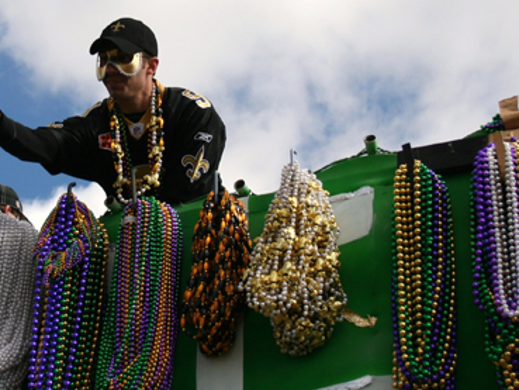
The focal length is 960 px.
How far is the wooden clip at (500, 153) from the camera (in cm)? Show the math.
Opposite edges: (502, 130), (500, 175)
Physical span ≈ 15.5 cm
Span in the image = √((502 - 500)² + (175 - 130)²) = 45 px
Depth = focal length · physical span / span in the image = 960 · 15.5 / 45 = 330.7 cm
